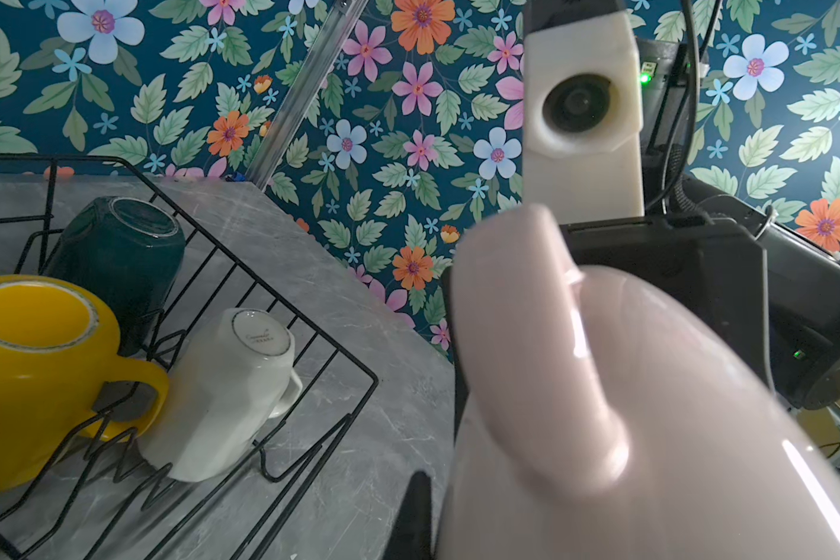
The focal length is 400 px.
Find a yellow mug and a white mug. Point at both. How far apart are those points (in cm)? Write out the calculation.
Yellow mug: at (12, 345), depth ≈ 20.6 cm
White mug: at (233, 380), depth ≈ 27.8 cm
Offset in the image plane ≈ 8.3 cm
Depth offset = 27.8 - 20.6 = 7.2 cm
Total distance = √(offset in the image plane² + depth offset²) = √(8.3² + 7.2²) = 11.0 cm
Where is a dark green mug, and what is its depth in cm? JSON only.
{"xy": [118, 254], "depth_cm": 29.1}
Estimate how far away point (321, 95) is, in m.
0.808
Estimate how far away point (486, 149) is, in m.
0.754
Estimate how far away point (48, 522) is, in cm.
25.6
